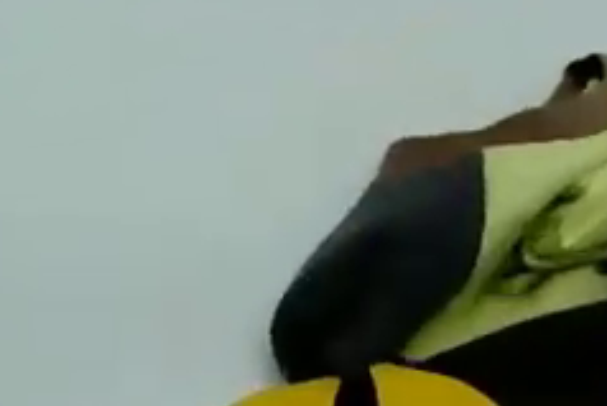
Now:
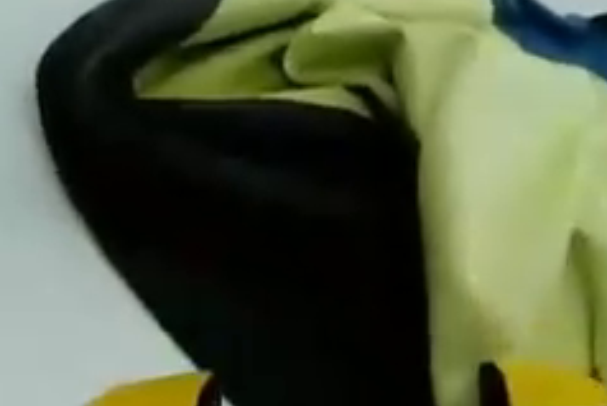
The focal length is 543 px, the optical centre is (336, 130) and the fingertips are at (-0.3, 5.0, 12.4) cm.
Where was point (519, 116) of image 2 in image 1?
out of view
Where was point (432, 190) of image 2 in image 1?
out of view
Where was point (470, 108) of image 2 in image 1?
out of view
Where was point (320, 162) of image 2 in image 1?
[602, 370]
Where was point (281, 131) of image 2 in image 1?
[556, 349]
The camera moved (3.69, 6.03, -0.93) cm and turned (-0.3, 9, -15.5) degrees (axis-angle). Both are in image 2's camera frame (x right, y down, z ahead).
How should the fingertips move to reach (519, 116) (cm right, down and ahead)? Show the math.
In image 1: out of view, so can't triangulate
Depth ≈ 17.0 cm
Right of the camera ≈ 5.9 cm
Down from the camera ≈ -0.5 cm
From the fingertips = (right, down, depth) - fingertips = (5.9, -0.5, 17.0) - (-0.3, 5.0, 12.4) = (6.2, -5.5, 4.6) cm
If I closed now, would that point be between the fingertips? no
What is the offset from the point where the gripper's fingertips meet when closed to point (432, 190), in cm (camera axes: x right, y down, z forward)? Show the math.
In image 1: out of view, so can't triangulate
Depth ≈ 13.6 cm
Right of the camera = (x - centre x) * depth / focal length = (432 - 336) * 13.6 / 543 = 2.4 cm
Down from the camera = (y - centre y) * depth / focal length = (190 - 130) * 13.6 / 543 = 1.5 cm
From the fingertips = (right, down, depth) - fingertips = (2.4, 1.5, 13.6) - (-0.3, 5.0, 12.4) = (2.7, -3.5, 1.2) cm
If I closed now, would that point be between the fingertips? no
